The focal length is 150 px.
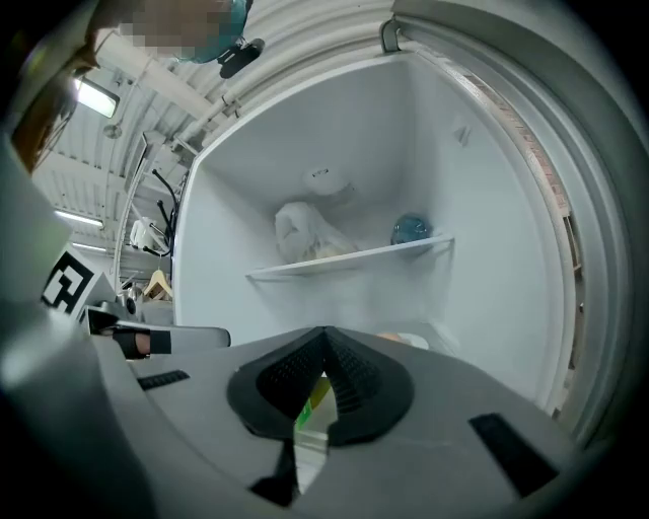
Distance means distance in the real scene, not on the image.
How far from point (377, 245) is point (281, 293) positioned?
0.338m

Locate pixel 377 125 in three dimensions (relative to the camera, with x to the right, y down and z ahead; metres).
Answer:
(0.091, -0.229, 0.212)

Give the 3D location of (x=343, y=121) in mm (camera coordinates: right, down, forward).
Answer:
(30, -225, 206)

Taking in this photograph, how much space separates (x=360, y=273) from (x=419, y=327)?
0.821ft

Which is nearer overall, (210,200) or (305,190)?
(210,200)

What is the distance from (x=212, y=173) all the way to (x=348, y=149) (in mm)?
290

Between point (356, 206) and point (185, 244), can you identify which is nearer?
point (185, 244)

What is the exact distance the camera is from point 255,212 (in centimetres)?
39.0

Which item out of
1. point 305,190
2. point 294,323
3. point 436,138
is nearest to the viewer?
point 436,138

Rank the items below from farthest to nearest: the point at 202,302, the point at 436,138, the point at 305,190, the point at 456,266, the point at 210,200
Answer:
the point at 305,190, the point at 210,200, the point at 202,302, the point at 456,266, the point at 436,138

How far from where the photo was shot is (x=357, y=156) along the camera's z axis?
0.287m

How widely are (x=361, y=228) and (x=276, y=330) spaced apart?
41.3 cm

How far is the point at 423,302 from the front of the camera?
40.6 cm

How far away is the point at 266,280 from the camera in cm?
38.5

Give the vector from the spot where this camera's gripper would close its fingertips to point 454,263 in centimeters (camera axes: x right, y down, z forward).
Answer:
(20.8, -4.2, 9.0)

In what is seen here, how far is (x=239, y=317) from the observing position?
286 mm

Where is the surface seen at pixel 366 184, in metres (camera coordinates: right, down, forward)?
(0.112, -0.193, 0.386)

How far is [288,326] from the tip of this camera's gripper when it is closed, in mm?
374

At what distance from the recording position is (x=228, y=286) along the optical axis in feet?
0.913

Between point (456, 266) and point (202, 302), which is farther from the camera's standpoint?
point (202, 302)

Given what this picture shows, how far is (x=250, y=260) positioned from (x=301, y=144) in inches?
10.87

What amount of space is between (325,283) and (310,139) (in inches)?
17.04

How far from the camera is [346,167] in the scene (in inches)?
12.49

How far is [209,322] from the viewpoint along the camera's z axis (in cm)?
22.2

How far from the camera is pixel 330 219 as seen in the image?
501mm

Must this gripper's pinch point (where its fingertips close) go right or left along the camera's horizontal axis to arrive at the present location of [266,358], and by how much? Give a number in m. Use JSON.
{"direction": "left", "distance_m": 0.021}

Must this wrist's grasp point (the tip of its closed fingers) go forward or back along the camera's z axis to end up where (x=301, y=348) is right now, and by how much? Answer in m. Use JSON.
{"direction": "back", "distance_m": 0.024}
